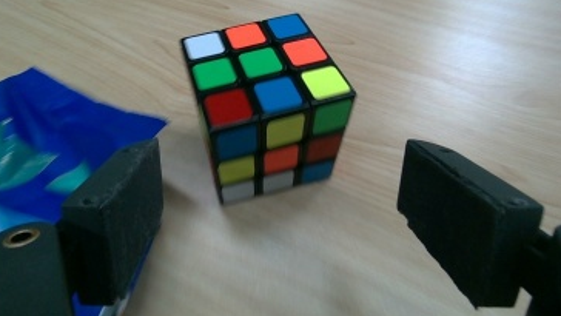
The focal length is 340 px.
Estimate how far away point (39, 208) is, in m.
0.13
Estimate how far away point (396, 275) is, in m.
0.14
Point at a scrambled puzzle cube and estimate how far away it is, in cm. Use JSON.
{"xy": [272, 105], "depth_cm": 11.8}
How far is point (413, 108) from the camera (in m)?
0.19
